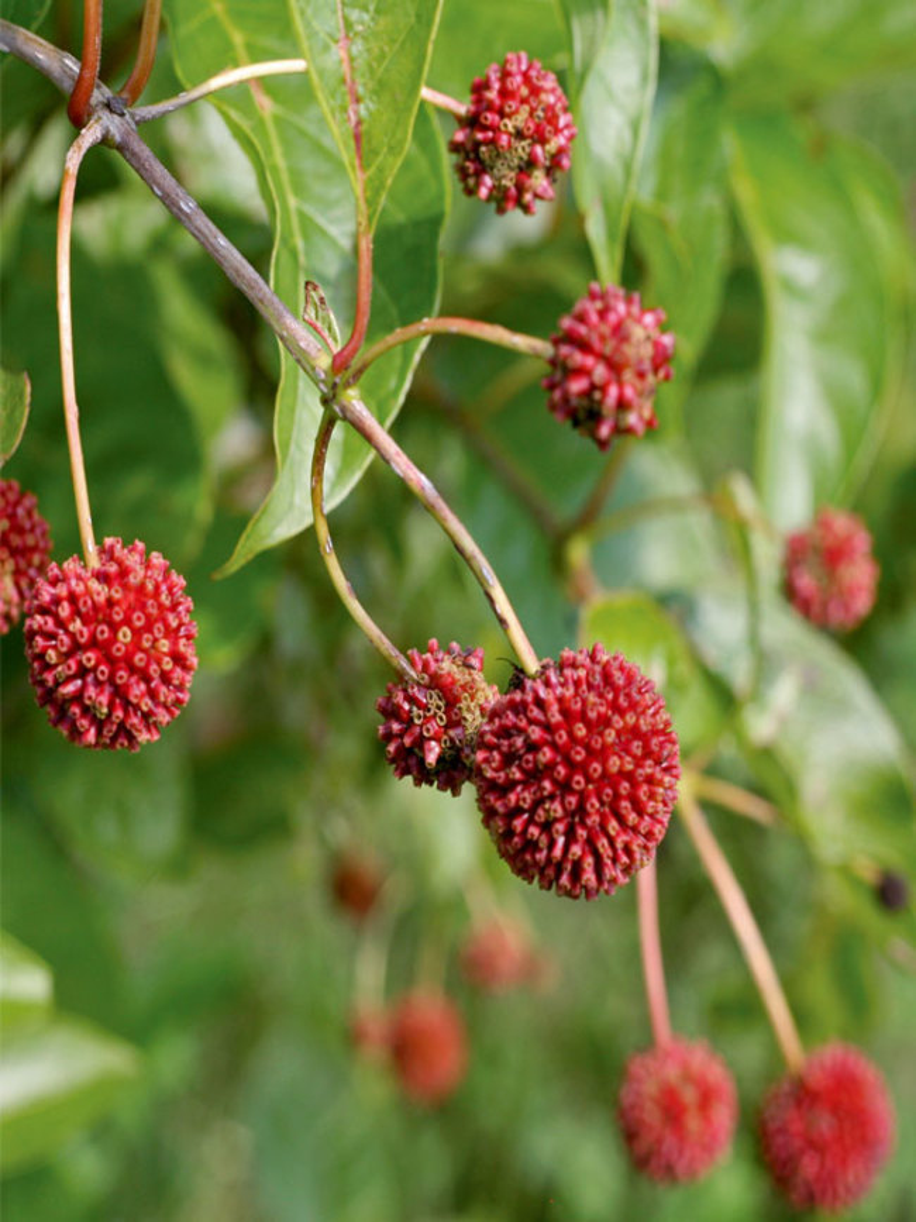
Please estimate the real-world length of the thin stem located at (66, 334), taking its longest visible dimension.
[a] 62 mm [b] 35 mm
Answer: b
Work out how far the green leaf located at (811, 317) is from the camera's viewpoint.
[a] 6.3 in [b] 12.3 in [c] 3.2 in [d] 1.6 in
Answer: b
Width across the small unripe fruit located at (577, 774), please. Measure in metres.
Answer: 0.017 m
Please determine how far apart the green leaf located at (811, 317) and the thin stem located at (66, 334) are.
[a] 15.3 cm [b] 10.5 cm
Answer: a
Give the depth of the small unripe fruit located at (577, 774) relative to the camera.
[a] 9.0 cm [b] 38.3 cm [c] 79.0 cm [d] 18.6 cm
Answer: d
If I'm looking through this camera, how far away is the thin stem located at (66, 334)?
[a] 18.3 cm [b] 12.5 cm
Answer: a
